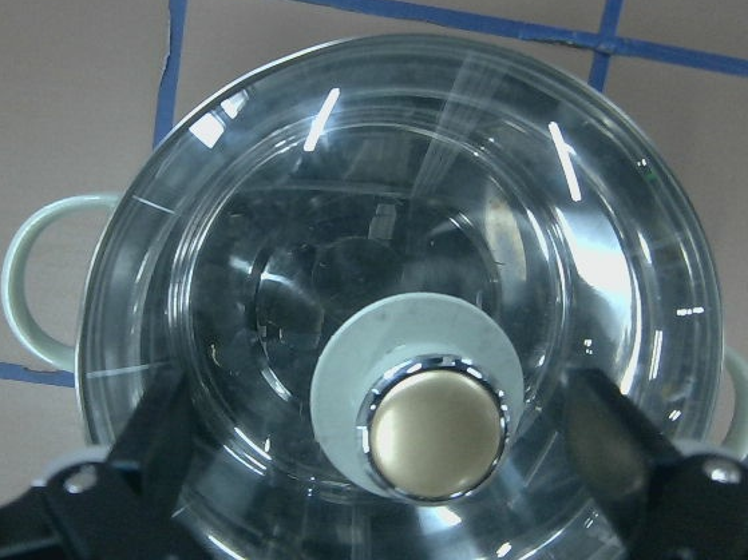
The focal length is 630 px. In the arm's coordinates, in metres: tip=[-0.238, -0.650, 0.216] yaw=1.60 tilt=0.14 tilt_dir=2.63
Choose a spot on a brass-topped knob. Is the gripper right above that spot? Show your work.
Brass-topped knob: pixel (434, 420)
Going straight down, the gripper lands at: (366, 362)
Gap right in the image ~ 0.017 m
Gap up in the image ~ -0.012 m
Image right, in the arm's axes = (cos(yaw), sin(yaw)) = (cos(1.60), sin(1.60)) = (-0.029, 1.000)
Image up, in the arm's axes = (-sin(yaw), cos(yaw)) = (-1.000, -0.029)
Move = gap right * image right + gap up * image up = 0.017 * (-0.029, 1.000) + (-0.012) * (-1.000, -0.029) = (0.012, 0.017) m
New position = tip + move = (-0.238, -0.650) + (0.012, 0.017) = (-0.226, -0.633) m
Distance to move = sqrt(0.012**2 + 0.017**2) = 0.021 m
Lined up (within 0.02 m)? 0.021 >= 0.02, so no
